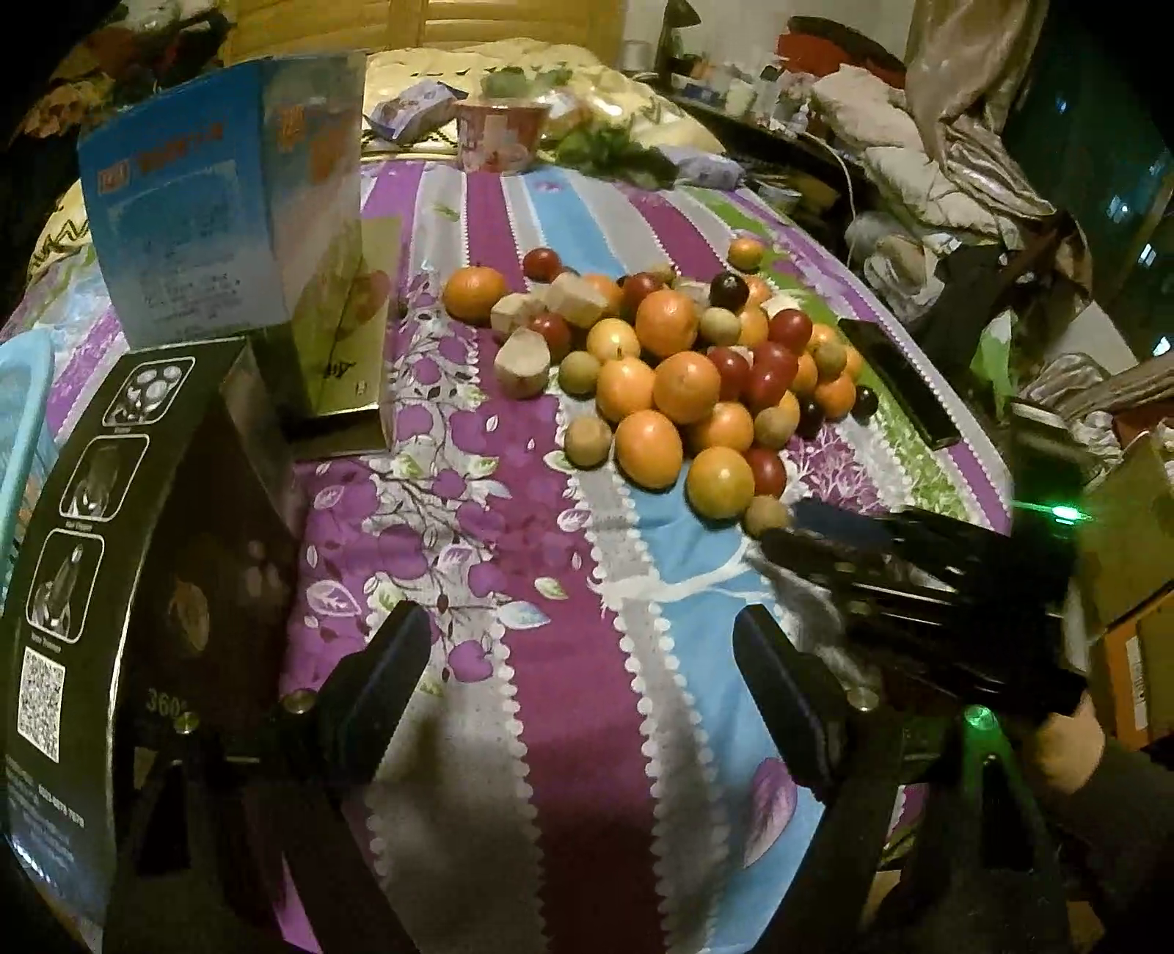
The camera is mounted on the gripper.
the orange fruit @ (650, 452) vs the dark box @ (202, 568) farther: The orange fruit.
the orange fruit @ (650, 452) real width: 3.4 centimetres.
Distance (the orange fruit @ (650, 452), the dark box @ (202, 568)): 19.5 centimetres.
